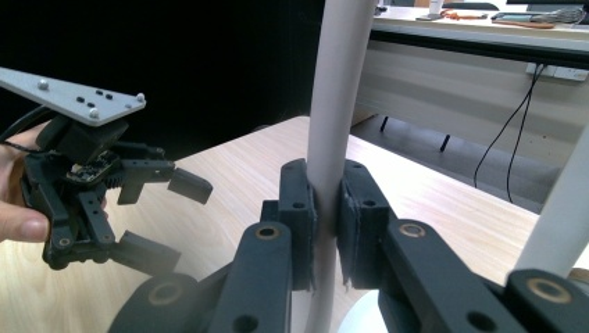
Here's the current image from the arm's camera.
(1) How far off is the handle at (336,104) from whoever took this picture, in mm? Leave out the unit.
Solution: 75
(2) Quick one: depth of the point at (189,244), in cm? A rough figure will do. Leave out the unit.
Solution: 38
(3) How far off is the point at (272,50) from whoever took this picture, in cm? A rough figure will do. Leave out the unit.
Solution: 117
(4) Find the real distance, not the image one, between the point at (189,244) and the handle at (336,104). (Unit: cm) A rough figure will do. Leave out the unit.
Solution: 35
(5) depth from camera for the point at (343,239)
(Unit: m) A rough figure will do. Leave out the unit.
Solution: 0.08
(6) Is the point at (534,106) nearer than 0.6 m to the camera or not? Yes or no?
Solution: No
